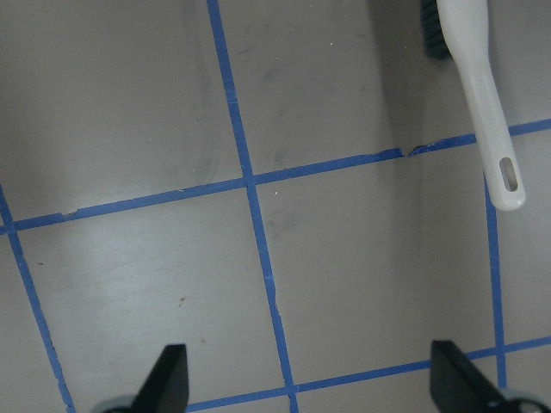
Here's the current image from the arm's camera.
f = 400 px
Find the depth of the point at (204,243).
Approximately 40.7 centimeters
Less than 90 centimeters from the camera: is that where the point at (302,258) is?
Yes
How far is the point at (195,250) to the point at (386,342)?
Approximately 23.1 centimeters
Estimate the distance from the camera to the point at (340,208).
Approximately 40.4 centimeters
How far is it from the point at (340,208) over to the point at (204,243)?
Approximately 14.3 centimeters
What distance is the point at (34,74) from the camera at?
Approximately 36.7 centimeters
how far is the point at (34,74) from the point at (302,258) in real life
Approximately 31.1 centimeters
